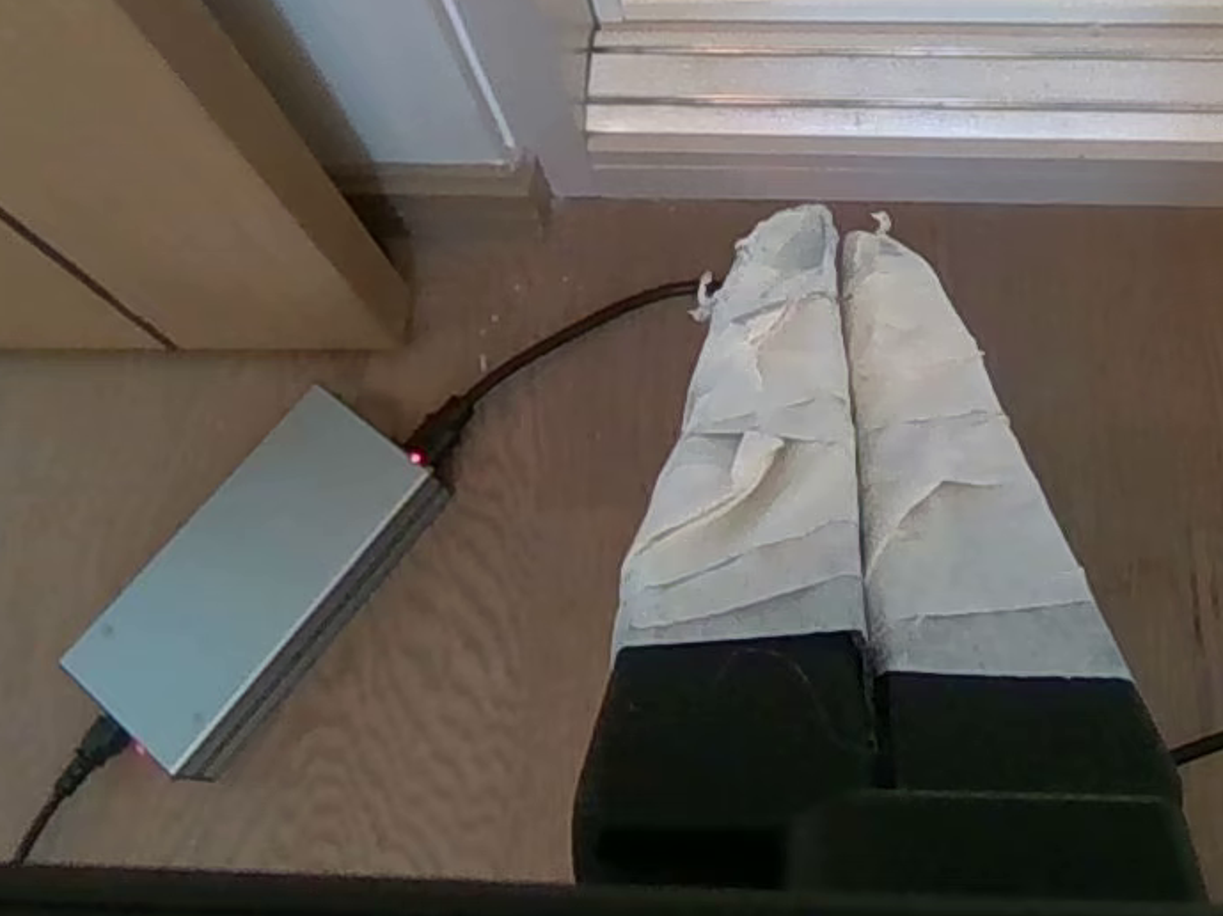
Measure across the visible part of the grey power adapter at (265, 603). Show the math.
Actual span ≈ 11.3 cm
Endpoints: (178, 530), (322, 651)
Apparent span = √((322 − 178)² + (651 − 530)²) = 188 px
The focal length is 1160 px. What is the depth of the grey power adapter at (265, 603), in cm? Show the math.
Depth = focal length × actual span / apparent span = 1160 × 11.3 / 188 = 69.7 cm
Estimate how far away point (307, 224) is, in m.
0.607
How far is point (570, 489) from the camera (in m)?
0.734
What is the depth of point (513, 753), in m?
0.667
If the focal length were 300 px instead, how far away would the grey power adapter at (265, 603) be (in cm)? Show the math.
Depth = focal length × actual span / apparent span = 300 × 11.3 / 188 = 18.0 cm
